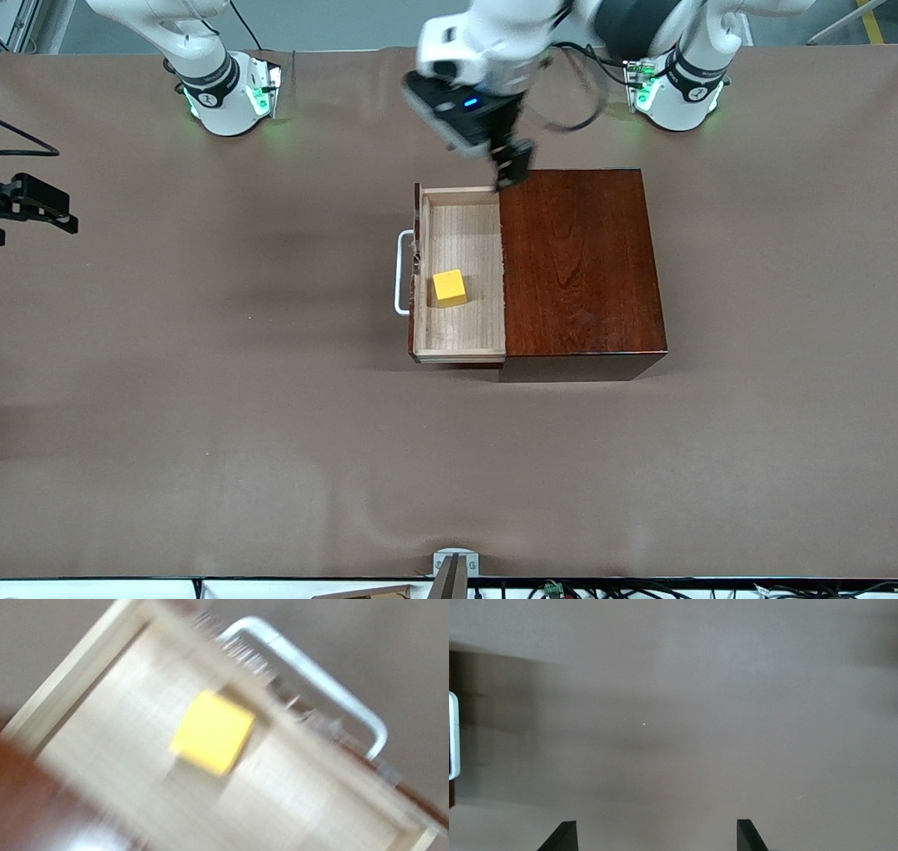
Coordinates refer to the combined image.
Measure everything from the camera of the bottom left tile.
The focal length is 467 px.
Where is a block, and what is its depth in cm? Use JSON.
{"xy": [214, 734], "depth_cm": 41.3}
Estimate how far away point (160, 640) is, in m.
0.430
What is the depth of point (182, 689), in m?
0.435
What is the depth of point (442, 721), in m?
0.544
